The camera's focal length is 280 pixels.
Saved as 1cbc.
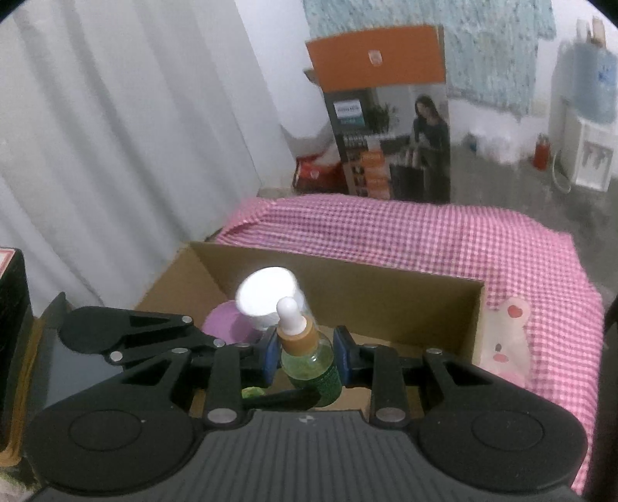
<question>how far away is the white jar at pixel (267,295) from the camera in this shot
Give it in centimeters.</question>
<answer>22.6</answer>
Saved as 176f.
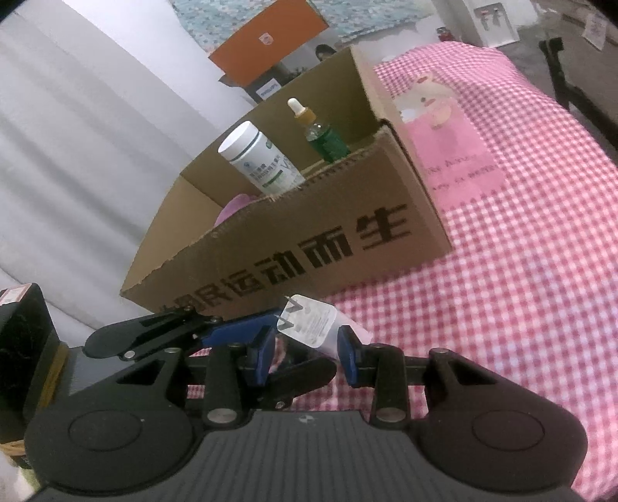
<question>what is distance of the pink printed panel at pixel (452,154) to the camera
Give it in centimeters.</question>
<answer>22.5</answer>
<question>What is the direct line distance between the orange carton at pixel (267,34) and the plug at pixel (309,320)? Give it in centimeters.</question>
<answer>111.1</answer>
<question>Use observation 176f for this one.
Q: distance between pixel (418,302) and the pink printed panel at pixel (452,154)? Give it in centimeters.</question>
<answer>14.4</answer>
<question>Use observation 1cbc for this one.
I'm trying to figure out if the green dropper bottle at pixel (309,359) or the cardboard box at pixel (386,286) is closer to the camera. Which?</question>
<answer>green dropper bottle</answer>
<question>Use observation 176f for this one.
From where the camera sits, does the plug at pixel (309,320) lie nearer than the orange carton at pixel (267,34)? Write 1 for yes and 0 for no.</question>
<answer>1</answer>
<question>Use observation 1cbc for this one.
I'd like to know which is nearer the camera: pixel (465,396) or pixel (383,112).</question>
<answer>pixel (465,396)</answer>
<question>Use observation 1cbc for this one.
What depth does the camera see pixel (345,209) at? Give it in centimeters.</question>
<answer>40.8</answer>
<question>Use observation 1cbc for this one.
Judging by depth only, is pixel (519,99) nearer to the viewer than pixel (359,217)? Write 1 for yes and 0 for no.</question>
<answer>0</answer>
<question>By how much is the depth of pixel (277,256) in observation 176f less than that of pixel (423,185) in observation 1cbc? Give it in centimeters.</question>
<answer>83.0</answer>
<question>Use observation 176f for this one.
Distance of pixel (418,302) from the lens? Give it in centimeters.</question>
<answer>18.1</answer>
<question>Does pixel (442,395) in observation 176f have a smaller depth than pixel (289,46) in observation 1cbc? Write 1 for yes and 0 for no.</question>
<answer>1</answer>
